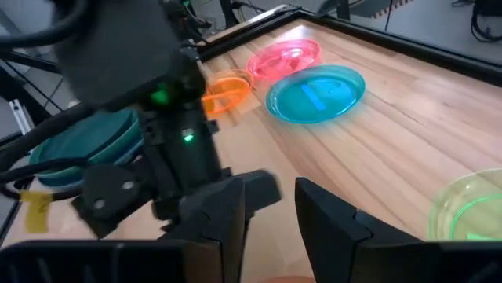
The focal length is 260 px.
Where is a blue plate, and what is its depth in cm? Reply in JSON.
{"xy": [316, 93], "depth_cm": 42.8}
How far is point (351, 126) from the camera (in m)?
0.353
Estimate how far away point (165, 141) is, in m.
0.172
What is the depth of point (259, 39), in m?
0.688
